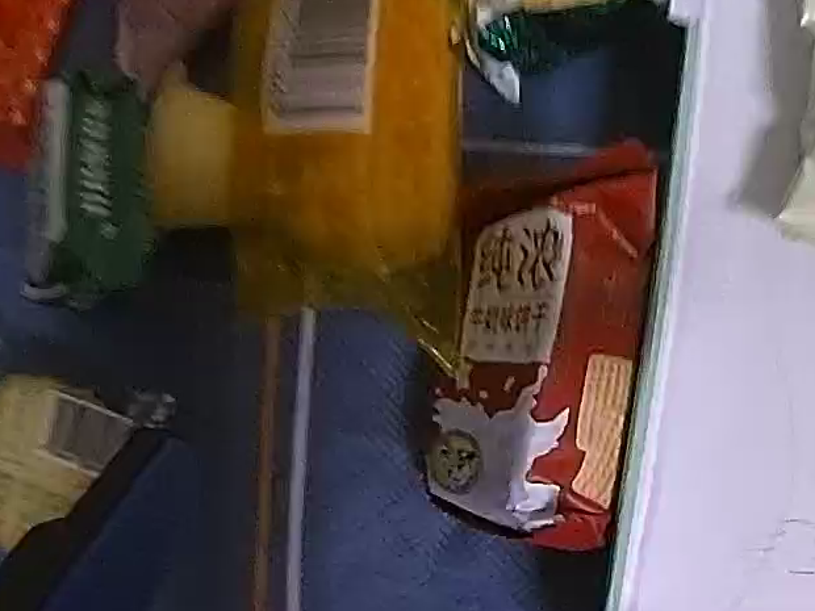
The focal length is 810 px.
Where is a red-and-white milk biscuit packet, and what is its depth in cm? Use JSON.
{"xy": [529, 425], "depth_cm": 14.9}
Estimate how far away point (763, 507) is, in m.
0.17
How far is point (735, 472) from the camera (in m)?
0.18
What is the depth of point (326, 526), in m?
0.18
